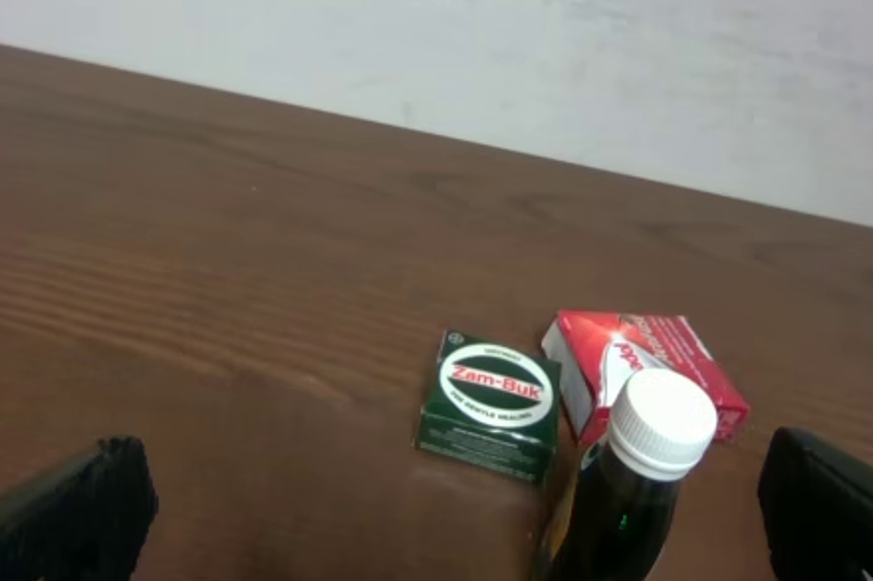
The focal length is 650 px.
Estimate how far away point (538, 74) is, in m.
0.567
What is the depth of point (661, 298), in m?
0.447
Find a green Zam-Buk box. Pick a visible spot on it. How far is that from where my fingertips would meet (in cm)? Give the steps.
Where the fingertips would meet: at (434, 466), depth ≈ 9.5 cm
Green Zam-Buk box: at (491, 407), depth ≈ 29.6 cm
Ahead = object depth − fingertip depth = 29.6 − 9.5 = 20.1 cm
Right of the fingertips ≈ 2.4 cm
Down from the fingertips ≈ 4.4 cm
Total distance = √(ahead² + right² + down²) = √(20.1² + 2.4² + 4.4²) = 20.7 cm
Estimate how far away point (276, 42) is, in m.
0.575
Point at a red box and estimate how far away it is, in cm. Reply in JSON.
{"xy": [602, 344], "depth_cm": 33.5}
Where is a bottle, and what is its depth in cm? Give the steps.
Location: (602, 540)
Opposite edges: (579, 469), (671, 515)
Apparent span = √((671 − 579)² + (515 − 469)²) = 103 px
True span ≈ 3.1 cm
Distance = focal length × true span ÷ apparent span = 650 × 3.1 ÷ 103 = 19.6 cm
